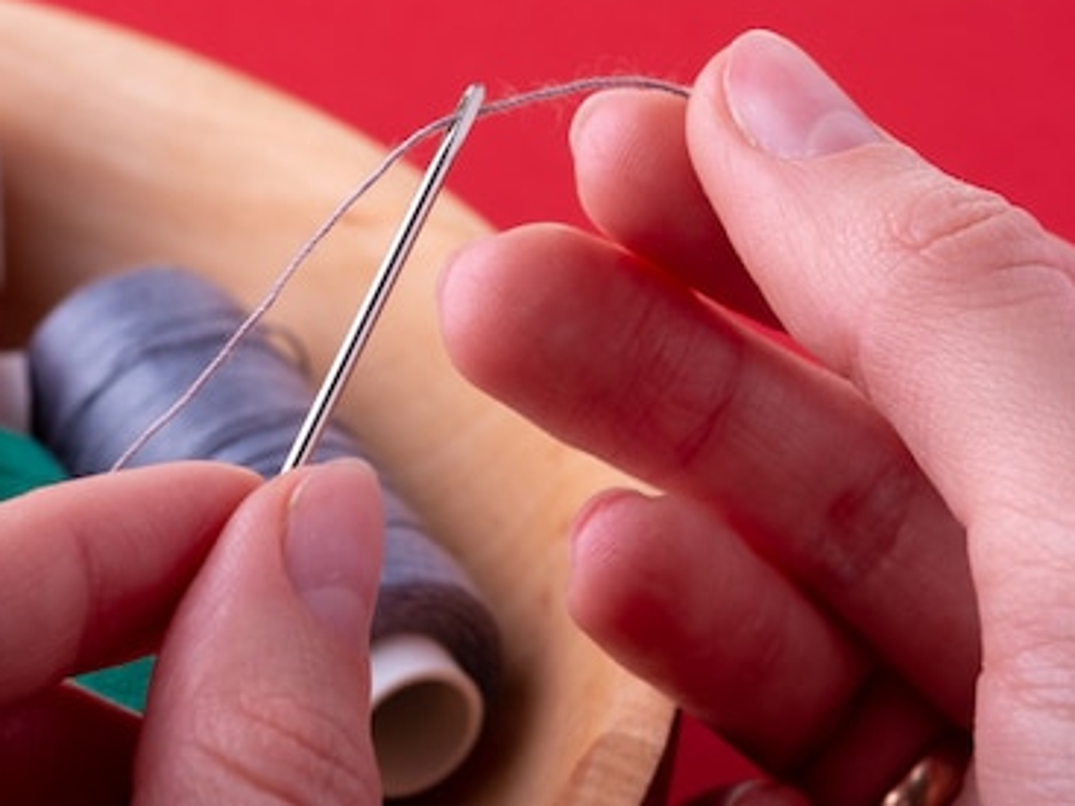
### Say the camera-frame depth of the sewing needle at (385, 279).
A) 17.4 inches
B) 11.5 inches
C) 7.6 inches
B)

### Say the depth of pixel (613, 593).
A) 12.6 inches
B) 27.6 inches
A)

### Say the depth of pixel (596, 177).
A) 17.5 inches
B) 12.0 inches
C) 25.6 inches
B)

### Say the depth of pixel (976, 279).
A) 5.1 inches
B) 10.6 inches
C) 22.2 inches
B)

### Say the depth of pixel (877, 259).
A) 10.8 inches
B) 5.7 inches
A)

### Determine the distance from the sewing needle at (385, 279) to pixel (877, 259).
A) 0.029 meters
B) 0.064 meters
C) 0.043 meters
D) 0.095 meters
C)

